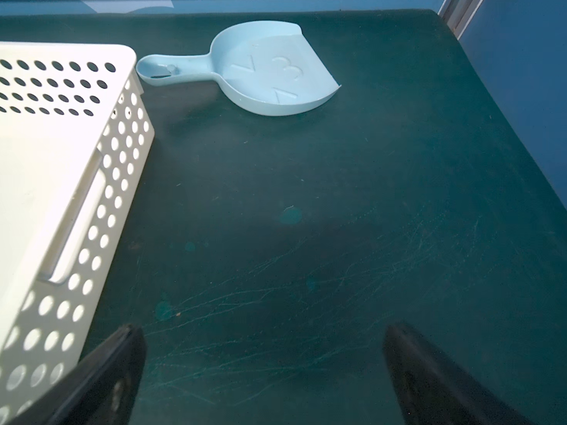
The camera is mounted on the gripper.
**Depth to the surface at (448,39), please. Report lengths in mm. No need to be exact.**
370 mm

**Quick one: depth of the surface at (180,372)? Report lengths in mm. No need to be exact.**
171 mm

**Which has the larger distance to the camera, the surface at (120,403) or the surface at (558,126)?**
the surface at (558,126)

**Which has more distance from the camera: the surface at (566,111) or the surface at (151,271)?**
the surface at (566,111)

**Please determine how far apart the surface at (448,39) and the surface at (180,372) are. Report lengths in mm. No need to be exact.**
479 mm

